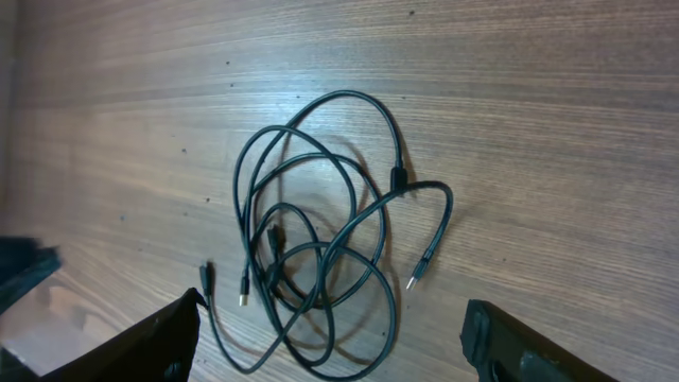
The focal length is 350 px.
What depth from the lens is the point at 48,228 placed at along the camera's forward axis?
64.4 centimetres

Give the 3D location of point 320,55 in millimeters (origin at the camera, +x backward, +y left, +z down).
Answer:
(-364, 16, -142)

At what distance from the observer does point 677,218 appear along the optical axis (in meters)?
0.23

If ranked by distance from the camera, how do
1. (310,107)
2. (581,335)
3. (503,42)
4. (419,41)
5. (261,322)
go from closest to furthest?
(581,335) < (503,42) < (419,41) < (310,107) < (261,322)

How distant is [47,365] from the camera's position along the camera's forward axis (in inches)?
25.39

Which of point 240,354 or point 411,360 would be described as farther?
point 240,354

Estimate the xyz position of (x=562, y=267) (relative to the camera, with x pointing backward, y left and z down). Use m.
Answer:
(-0.264, -0.175, 0.060)

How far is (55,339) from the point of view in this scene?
24.87 inches

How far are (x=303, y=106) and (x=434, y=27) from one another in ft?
0.49

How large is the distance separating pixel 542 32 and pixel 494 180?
12.2 centimetres

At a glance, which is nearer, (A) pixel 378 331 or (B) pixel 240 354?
(A) pixel 378 331

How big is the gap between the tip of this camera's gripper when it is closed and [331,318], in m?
0.27

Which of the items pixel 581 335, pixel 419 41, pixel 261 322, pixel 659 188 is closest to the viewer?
pixel 659 188

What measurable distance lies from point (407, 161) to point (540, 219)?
11.8cm

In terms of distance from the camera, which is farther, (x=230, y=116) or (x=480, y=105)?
(x=230, y=116)

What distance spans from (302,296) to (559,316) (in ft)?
0.78

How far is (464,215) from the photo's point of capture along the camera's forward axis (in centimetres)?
29.7

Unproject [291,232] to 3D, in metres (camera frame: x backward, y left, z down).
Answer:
(-0.382, 0.050, 0.048)

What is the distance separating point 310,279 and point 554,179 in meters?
0.25

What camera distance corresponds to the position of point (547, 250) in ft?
0.88

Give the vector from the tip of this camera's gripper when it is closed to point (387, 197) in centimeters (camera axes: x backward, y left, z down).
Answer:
(-21.6, -4.7, -2.8)

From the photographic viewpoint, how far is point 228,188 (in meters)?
0.43

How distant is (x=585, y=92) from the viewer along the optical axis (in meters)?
0.26

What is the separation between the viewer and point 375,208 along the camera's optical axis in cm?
31.1

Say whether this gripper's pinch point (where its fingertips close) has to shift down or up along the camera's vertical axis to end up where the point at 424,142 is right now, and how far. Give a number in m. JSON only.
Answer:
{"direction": "up", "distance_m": 0.078}

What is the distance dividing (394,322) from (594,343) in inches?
6.09

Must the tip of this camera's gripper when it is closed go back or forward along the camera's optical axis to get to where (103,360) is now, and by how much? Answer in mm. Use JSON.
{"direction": "back", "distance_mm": 35}
